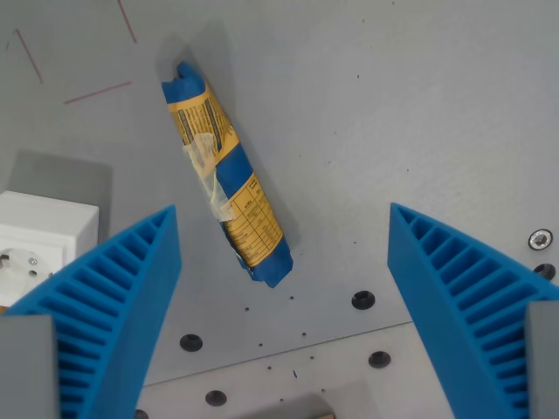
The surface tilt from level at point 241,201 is 45°.
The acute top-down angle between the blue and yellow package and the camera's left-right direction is 67°.
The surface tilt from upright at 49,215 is 2°.
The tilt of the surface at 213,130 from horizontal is 50°.
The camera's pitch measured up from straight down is 25°.
